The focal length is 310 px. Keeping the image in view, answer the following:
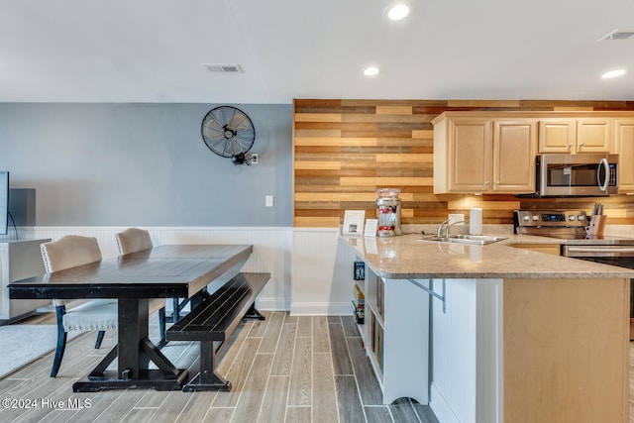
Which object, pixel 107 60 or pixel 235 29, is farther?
pixel 107 60

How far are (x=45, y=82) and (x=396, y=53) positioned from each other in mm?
3159

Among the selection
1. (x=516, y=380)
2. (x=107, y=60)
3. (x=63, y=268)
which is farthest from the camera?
(x=107, y=60)

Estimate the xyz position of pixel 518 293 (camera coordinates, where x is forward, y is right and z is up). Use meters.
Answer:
(1.20, 0.78, -0.32)

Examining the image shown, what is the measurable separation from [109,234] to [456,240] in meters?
3.49

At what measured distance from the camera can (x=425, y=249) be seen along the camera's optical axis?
1892 millimetres

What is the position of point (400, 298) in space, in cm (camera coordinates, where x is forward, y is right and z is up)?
(164, 44, -46)

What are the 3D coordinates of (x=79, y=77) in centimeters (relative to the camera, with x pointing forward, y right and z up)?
(275, -211, 119)

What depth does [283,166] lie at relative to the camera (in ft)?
11.1

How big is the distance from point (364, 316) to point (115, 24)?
2716 mm

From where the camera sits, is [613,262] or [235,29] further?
[613,262]

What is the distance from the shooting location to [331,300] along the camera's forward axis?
3.21 m

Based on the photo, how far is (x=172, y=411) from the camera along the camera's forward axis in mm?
1676

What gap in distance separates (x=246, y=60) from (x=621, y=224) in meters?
4.03

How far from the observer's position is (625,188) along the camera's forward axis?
9.68 ft

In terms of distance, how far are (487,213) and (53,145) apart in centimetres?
474

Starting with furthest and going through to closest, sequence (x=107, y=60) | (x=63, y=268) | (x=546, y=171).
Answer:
(x=546, y=171), (x=107, y=60), (x=63, y=268)

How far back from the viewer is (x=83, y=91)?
3.07m

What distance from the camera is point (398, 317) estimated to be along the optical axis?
1644mm

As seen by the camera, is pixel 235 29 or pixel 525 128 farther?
pixel 525 128

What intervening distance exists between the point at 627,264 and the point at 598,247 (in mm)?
281

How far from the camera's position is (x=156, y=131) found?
3387 millimetres

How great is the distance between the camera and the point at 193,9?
1819 millimetres
